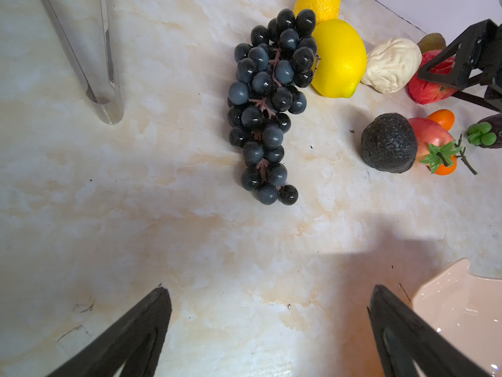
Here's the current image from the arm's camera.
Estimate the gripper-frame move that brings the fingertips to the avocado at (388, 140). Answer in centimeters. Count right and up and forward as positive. [13.0, 2.2, 15.4]
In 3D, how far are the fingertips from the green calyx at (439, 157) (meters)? 0.305
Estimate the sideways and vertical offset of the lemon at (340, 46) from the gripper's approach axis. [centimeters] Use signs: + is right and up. [7.7, 10.5]
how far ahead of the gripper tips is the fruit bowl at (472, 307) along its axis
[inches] 3.2
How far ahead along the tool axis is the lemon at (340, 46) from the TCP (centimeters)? 18.6
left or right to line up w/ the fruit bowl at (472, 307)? right
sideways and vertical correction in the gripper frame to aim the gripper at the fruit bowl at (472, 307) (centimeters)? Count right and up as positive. [22.1, -12.8]
